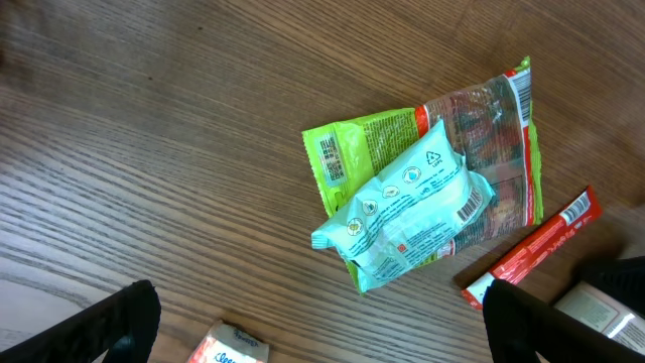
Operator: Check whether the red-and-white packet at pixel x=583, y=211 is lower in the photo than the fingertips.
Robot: No
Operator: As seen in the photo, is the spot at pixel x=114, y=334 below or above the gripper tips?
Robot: Below
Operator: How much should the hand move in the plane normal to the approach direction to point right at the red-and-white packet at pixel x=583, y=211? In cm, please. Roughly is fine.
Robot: 24 centimeters to the right / 8 centimeters down
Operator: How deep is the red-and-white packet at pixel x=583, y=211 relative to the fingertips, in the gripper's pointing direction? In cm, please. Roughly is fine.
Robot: About 18 centimeters
